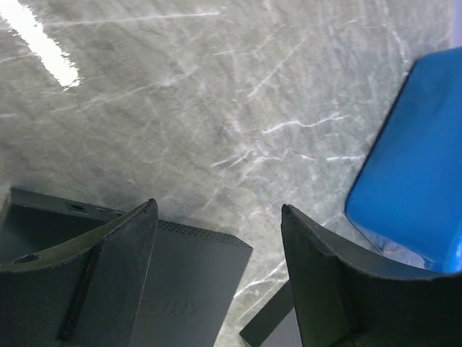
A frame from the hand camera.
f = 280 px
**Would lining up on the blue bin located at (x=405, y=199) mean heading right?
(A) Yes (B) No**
A

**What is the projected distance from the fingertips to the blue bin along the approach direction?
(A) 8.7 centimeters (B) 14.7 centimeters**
A

